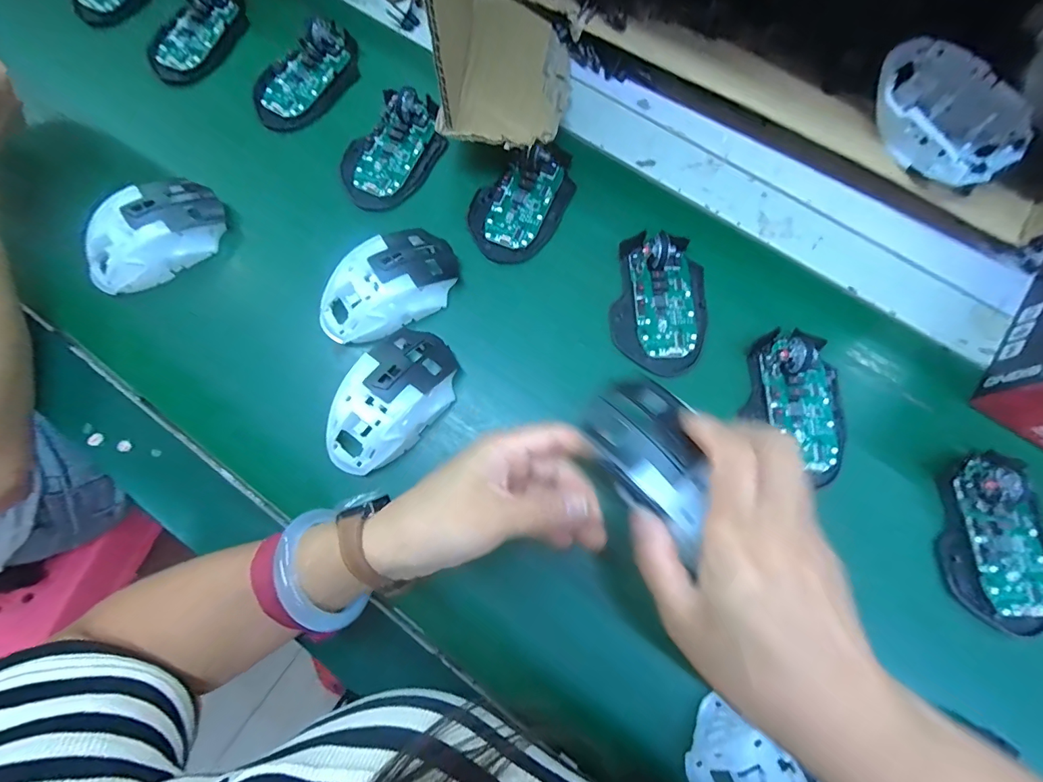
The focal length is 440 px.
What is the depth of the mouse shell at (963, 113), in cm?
32.7
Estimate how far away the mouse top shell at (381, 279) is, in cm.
34.2
